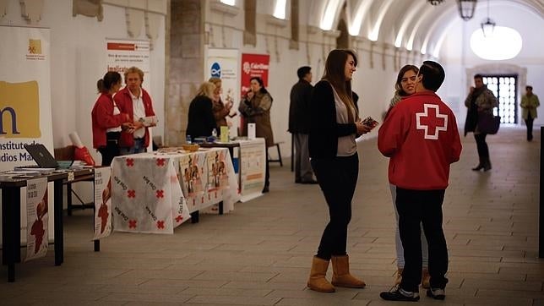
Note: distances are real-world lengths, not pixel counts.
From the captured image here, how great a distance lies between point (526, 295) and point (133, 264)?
2.84 meters

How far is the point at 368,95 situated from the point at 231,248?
21.9 m

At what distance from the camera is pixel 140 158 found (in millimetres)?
8836

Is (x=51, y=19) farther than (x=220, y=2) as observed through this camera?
No

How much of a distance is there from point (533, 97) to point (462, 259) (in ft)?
72.2

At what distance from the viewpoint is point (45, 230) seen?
7.24 meters

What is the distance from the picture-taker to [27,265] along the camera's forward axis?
7.47 m

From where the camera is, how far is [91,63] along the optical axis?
1181 centimetres

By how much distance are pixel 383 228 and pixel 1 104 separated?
361 cm

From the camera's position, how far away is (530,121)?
91.0ft

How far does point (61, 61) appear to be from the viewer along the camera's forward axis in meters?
11.2

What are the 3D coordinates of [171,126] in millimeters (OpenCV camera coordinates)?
(-1496, -398, 15289)

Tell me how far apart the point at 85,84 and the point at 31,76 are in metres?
3.87

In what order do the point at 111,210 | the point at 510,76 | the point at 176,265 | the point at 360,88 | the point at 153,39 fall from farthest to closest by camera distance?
the point at 510,76 → the point at 360,88 → the point at 153,39 → the point at 111,210 → the point at 176,265

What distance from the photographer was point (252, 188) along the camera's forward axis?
12.1 metres

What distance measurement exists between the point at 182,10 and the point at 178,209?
281 inches

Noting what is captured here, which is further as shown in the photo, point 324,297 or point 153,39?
point 153,39

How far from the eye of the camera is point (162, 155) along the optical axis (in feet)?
29.9

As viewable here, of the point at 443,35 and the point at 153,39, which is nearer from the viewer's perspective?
the point at 153,39

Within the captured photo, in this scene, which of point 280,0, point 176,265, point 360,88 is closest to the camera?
point 176,265

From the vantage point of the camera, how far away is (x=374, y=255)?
7742mm

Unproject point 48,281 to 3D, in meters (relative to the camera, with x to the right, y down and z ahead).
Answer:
(-1.49, 0.85, 6.82)

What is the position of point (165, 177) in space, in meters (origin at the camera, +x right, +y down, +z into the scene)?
(-0.91, 0.21, 8.83)
